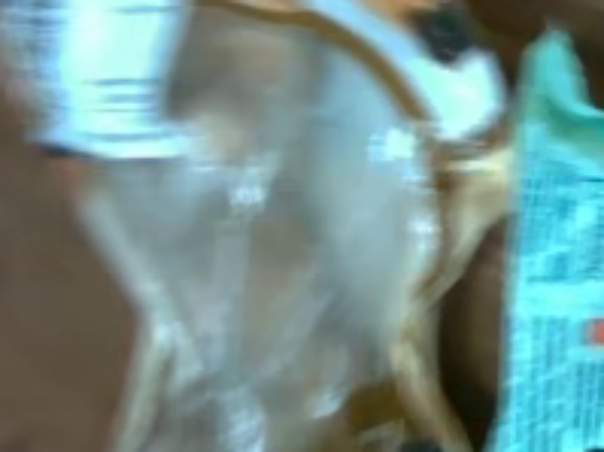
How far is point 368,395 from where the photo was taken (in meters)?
0.19

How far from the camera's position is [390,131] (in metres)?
0.18

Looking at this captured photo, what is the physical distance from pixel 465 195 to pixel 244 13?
2.14 inches

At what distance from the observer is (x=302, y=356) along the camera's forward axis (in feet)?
0.63

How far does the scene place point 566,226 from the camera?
0.15 m

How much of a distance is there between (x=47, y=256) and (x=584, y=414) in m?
0.17

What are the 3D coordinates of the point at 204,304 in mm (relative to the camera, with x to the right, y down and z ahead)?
(-18, 15, 209)

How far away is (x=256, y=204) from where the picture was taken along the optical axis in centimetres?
19.5

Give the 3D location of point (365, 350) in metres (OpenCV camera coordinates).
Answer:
(0.013, 0.023, 0.189)

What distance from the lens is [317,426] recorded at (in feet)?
0.62

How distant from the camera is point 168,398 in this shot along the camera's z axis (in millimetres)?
248

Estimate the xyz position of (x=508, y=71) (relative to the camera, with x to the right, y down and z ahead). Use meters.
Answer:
(0.041, -0.030, 0.190)

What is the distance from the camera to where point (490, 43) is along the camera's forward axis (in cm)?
19.1

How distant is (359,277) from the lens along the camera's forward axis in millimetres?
187

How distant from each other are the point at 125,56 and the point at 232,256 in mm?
45

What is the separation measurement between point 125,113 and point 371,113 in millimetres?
57

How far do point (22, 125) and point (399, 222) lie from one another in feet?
0.47
